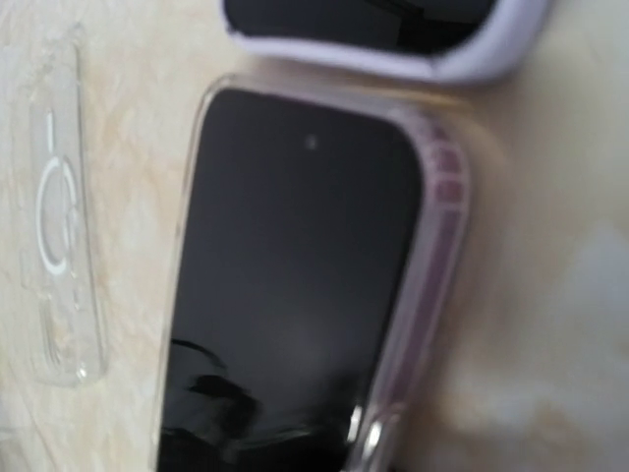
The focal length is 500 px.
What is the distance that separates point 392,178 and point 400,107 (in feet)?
0.04

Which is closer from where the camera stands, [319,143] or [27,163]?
[319,143]

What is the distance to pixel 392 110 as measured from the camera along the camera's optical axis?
0.08 m

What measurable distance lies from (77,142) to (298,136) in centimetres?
14.4

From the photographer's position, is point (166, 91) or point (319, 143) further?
point (166, 91)

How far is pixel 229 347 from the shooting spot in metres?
0.11

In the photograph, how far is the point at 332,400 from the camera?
0.09 m

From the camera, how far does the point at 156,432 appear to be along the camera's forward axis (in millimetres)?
156

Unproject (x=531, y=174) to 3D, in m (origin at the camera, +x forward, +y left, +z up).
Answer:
(0.076, -0.035, 0.010)

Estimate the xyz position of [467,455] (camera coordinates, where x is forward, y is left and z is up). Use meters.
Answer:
(0.085, -0.029, -0.040)

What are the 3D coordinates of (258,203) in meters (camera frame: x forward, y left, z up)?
(0.102, 0.010, 0.007)

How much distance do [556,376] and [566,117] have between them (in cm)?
4.1

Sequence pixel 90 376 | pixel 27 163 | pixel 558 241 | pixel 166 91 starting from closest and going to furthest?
1. pixel 558 241
2. pixel 166 91
3. pixel 90 376
4. pixel 27 163

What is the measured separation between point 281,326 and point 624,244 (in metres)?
0.06

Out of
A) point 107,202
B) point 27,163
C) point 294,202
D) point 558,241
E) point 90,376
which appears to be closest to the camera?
point 558,241

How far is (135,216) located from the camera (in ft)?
0.54

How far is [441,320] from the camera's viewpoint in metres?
0.09

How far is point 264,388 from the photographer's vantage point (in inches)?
4.04

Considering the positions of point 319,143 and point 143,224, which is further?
point 143,224

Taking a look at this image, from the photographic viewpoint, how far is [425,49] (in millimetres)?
75

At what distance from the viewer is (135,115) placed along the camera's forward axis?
16.3 centimetres

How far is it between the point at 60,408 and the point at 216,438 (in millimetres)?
163
